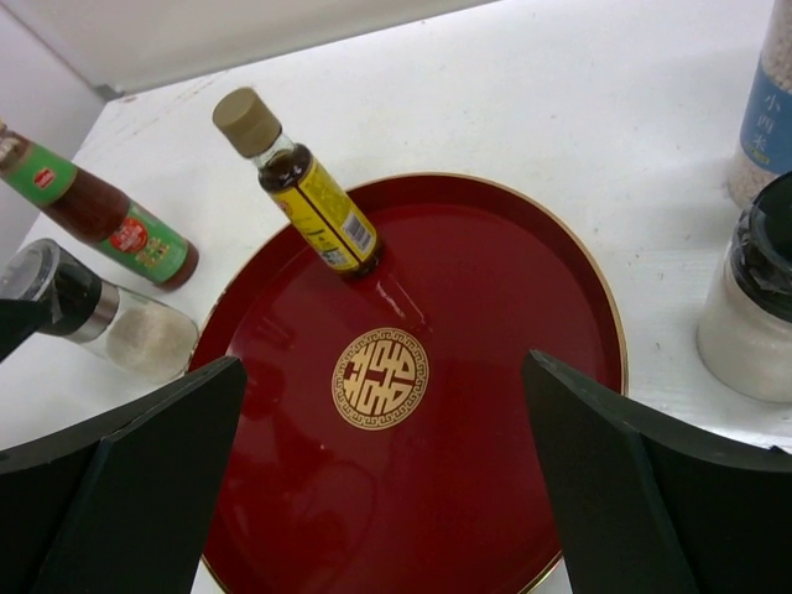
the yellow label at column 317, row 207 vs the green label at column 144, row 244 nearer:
The yellow label.
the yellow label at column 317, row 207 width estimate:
0.04 m.
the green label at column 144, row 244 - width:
0.06 m.
